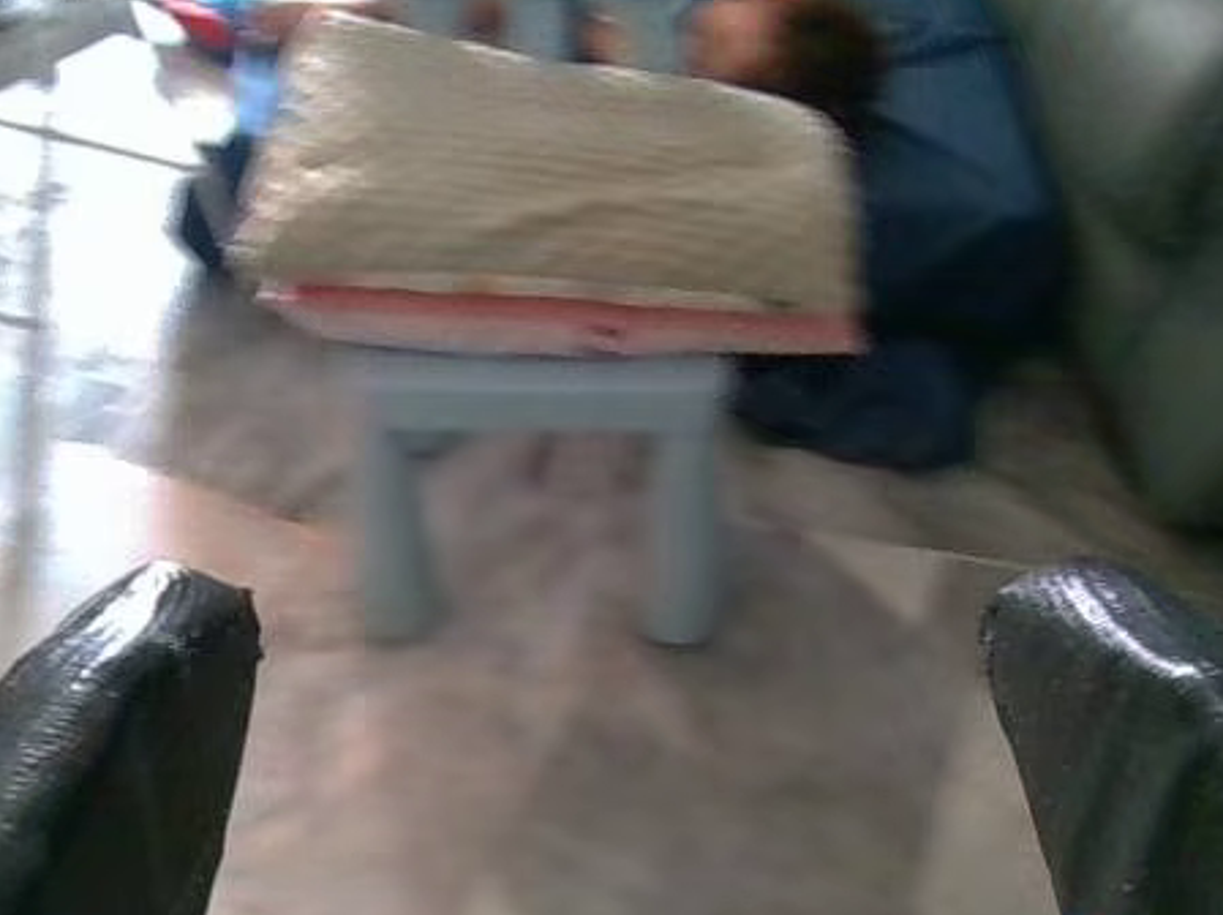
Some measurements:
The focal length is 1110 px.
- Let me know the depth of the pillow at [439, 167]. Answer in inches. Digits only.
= 29.8
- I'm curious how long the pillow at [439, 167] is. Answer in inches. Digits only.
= 16.4
